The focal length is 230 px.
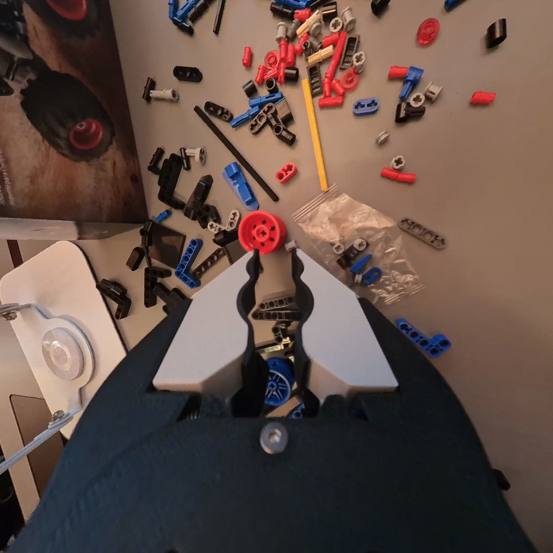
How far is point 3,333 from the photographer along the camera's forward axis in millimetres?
311

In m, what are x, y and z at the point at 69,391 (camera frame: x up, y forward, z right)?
(-0.138, 0.278, -0.248)

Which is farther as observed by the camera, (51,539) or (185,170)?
(185,170)

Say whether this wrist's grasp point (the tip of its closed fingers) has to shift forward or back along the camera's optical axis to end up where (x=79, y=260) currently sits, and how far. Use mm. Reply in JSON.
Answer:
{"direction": "forward", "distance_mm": 89}

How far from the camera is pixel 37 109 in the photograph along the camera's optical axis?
0.451ft

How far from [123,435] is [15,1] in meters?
0.23

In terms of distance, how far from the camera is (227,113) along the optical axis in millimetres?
172

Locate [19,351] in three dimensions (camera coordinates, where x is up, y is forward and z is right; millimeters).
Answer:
(-99, 306, -339)

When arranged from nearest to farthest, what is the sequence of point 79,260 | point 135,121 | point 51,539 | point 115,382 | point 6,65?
point 51,539, point 115,382, point 6,65, point 135,121, point 79,260

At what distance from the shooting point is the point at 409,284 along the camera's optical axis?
0.16 m

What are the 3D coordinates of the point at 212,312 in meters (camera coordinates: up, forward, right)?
(-0.013, 0.087, -0.024)

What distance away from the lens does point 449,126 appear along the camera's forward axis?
0.14 meters

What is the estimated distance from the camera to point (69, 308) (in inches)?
10.14

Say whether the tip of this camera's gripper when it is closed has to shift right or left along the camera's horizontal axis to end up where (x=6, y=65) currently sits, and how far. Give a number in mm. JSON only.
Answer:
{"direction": "left", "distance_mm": 146}

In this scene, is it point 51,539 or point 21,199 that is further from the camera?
point 21,199

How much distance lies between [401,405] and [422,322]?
121 mm

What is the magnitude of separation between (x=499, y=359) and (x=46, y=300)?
42.4 cm

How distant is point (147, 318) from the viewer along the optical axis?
0.759 ft

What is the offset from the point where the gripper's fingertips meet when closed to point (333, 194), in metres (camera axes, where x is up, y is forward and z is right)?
(0.041, 0.008, 0.039)

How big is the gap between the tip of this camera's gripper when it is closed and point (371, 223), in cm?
6.4

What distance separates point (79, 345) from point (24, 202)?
0.19 meters

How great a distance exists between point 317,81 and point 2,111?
0.587 feet

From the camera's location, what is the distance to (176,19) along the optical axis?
0.17 metres

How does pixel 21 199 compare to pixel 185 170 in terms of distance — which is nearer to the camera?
pixel 21 199

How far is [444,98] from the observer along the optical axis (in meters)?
0.14

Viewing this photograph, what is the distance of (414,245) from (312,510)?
0.501 feet

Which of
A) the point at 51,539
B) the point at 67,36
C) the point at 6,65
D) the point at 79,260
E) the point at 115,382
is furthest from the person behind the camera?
the point at 79,260
